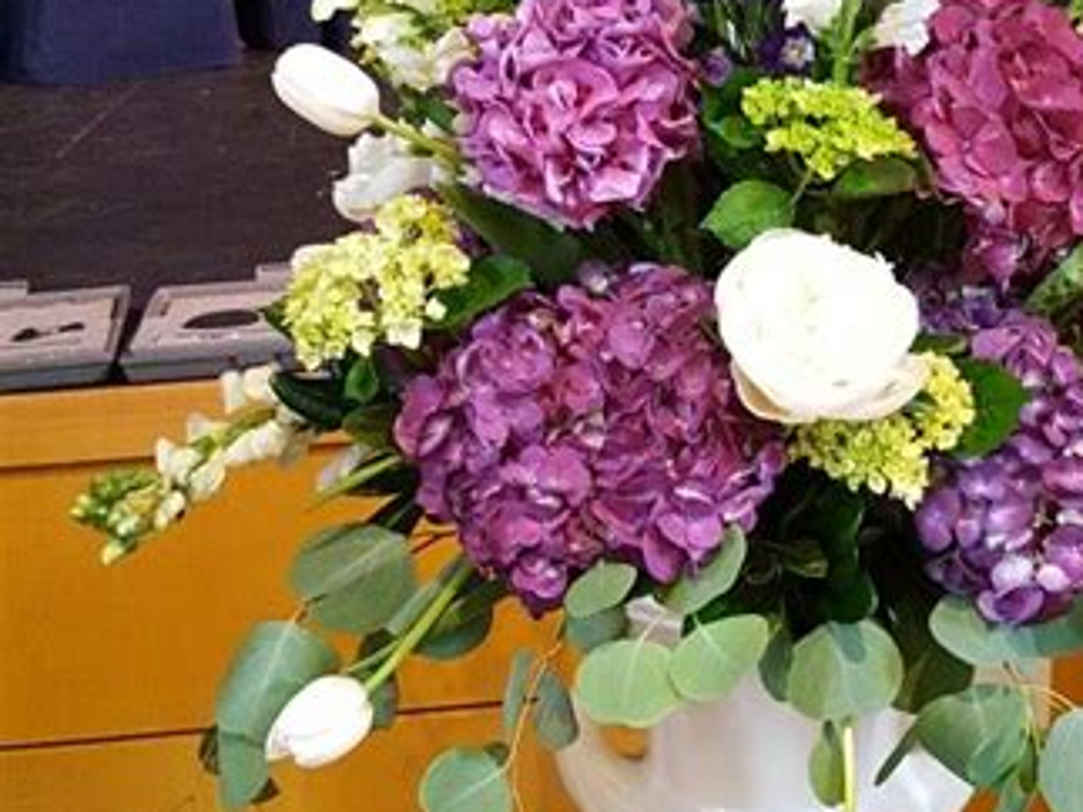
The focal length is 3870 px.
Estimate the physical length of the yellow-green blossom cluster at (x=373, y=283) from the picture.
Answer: 0.09 metres.
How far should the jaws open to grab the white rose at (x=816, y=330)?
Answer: 0.10 metres.
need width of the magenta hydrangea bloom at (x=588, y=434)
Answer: 0.16 metres.
